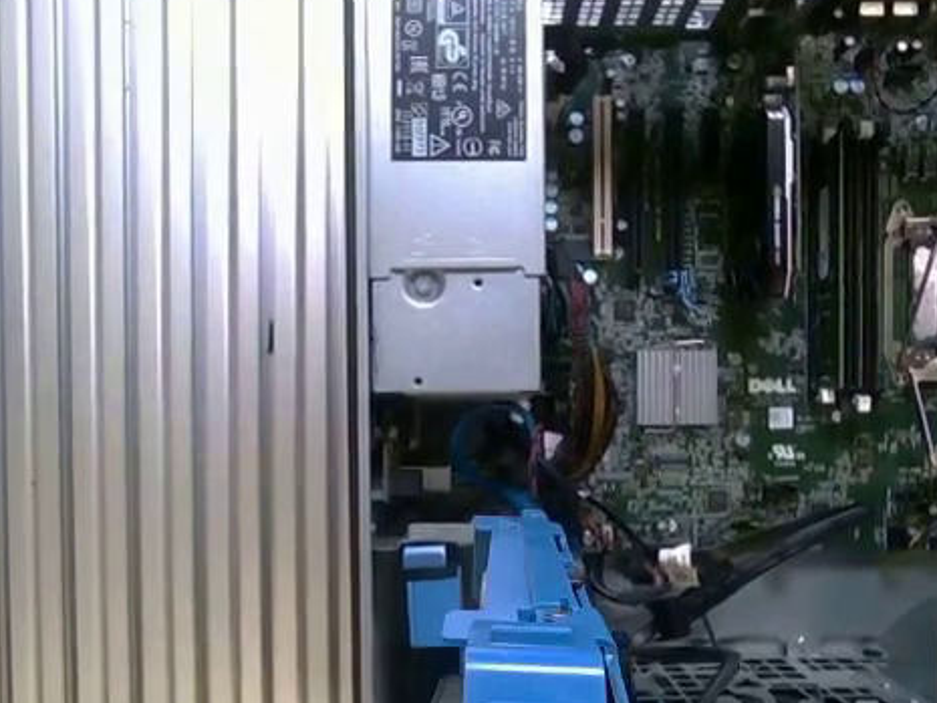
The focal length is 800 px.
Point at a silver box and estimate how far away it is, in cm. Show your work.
Pixel: (452, 226)
Edges: (366, 183), (542, 181)
Size in pixels = √((542 − 366)² + (183 − 181)²) = 176 px
Actual size ≈ 6.4 cm
Depth = focal length × actual size / size in pixels = 800 × 6.4 / 176 = 29.1 cm
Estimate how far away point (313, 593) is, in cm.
46.6
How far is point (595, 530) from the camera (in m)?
0.44
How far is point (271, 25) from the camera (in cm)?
46.1
